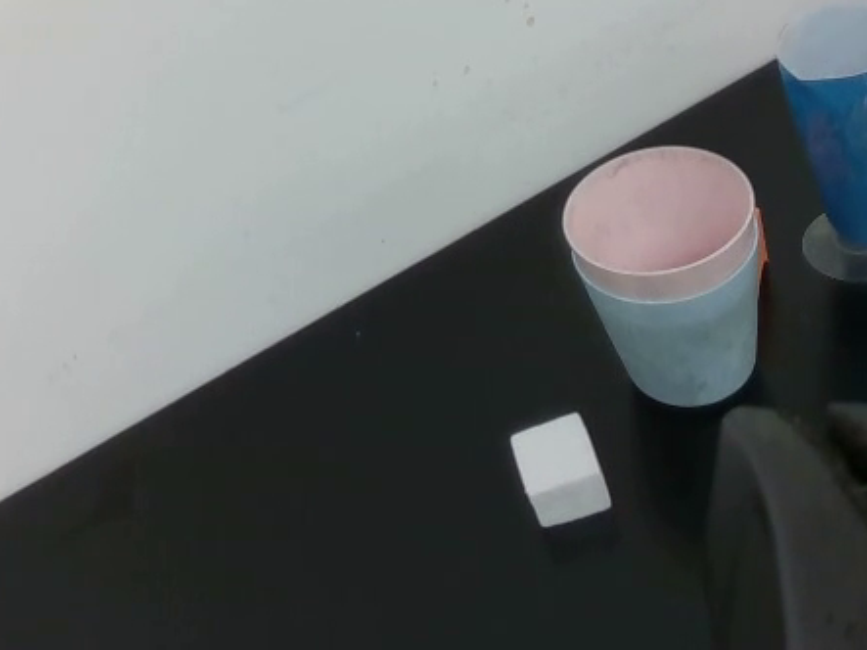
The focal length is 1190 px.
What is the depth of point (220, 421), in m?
0.667
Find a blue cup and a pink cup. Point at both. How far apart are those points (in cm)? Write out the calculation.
Blue cup: pixel (687, 351), depth ≈ 53.0 cm
Pink cup: pixel (660, 228), depth ≈ 55.6 cm
Offset in the image plane ≈ 5.4 cm
Depth offset = 55.6 - 53.0 = 2.6 cm
Distance = √(offset in the image plane² + depth offset²) = √(5.4² + 2.6²) = 6.0 cm
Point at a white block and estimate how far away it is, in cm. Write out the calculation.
Pixel: (556, 463)
Opposite edges: (544, 423), (575, 518)
Size in pixels = √((575 - 544)² + (518 - 423)²) = 100 px
Real size ≈ 4.4 cm
Distance from the camera = focal length × real size / size in pixels = 1190 × 4.4 / 100 = 52.4 cm
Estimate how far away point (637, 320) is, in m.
0.518
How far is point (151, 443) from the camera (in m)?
0.673
